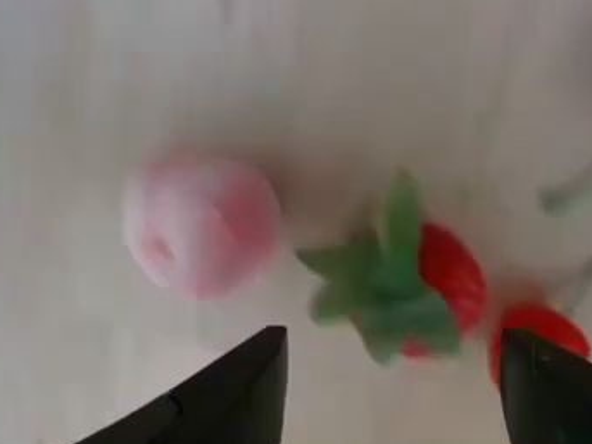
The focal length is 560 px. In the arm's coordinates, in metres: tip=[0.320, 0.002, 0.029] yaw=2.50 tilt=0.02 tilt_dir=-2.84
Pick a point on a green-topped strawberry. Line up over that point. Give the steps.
Green-topped strawberry: pixel (401, 275)
Going straight down, the gripper lands at: (385, 322)
Offset right in the picture ≈ 0.003 m
Offset up in the picture ≈ 0.009 m
Picture right, in the arm's axes = (cos(yaw), sin(yaw)) = (cos(2.50), sin(2.50)) = (-0.801, 0.598)
Picture up, in the arm's axes = (-sin(yaw), cos(yaw)) = (-0.598, -0.801)
Move = offset right * picture right + offset up * picture up = 0.003 * (-0.801, 0.598) + 0.009 * (-0.598, -0.801) = (-0.008, -0.005) m
Target = tip + move = (0.320, 0.002) + (-0.008, -0.005) = (0.312, -0.003) m
Length of the move = sqrt((-0.008)^2 + (-0.005)^2) = 0.009 m
Lined up before the move (within 0.02 m)? 0.009 < 0.02, so yes
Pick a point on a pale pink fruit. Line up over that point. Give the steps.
Pale pink fruit: pixel (202, 215)
Going straight down, the gripper lands at: (385, 322)
Offset right in the picture ≈ -0.038 m
Offset up in the picture ≈ 0.025 m
Picture right, in the arm's axes = (cos(yaw), sin(yaw)) = (cos(2.50), sin(2.50)) = (-0.801, 0.598)
Picture up, in the arm's axes = (-sin(yaw), cos(yaw)) = (-0.598, -0.801)
Move = offset right * picture right + offset up * picture up = -0.038 * (-0.801, 0.598) + 0.025 * (-0.598, -0.801) = (0.015, -0.043) m
Target = tip + move = (0.320, 0.002) + (0.015, -0.043) = (0.335, -0.041) m
Length of the move = sqrt(0.015^2 + (-0.043)^2) = 0.046 m
Lined up before the move (within 0.02 m)? 0.046 >= 0.02, so no
